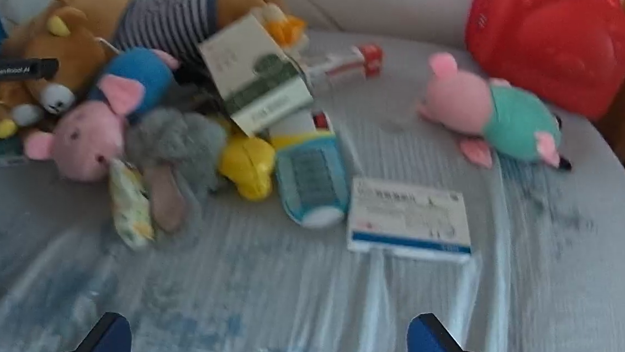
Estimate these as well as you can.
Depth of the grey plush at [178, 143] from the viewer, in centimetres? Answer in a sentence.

The z-distance from the camera to the grey plush at [178, 143] is 30.3 centimetres.

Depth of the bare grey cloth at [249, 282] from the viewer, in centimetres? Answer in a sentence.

The z-distance from the camera to the bare grey cloth at [249, 282] is 29.6 centimetres.

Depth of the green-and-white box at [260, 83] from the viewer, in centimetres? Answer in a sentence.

The z-distance from the camera to the green-and-white box at [260, 83] is 30.7 centimetres.

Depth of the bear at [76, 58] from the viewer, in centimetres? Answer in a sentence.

The z-distance from the camera to the bear at [76, 58] is 32.5 centimetres.

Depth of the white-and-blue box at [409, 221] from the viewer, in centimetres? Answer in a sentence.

The z-distance from the camera to the white-and-blue box at [409, 221] is 30.1 centimetres.

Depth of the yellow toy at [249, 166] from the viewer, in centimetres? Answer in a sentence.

The z-distance from the camera to the yellow toy at [249, 166] is 30.6 centimetres.

